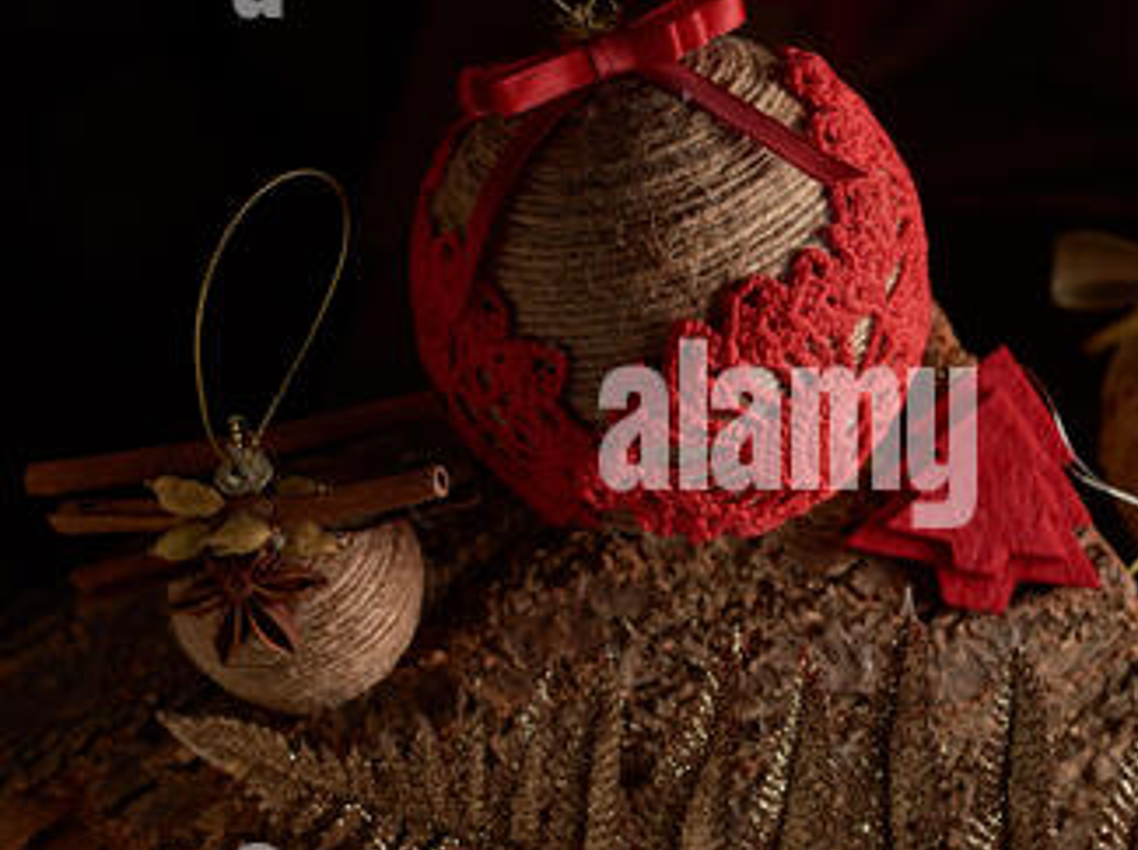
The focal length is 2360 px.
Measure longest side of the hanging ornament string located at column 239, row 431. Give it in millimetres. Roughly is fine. 56 millimeters
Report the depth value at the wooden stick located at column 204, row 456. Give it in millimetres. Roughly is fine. 414 millimeters
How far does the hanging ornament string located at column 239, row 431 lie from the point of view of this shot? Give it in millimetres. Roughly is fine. 401 millimeters
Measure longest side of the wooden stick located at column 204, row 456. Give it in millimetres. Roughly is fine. 74 millimeters
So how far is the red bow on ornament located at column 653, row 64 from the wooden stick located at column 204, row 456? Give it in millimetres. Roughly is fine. 108 millimeters
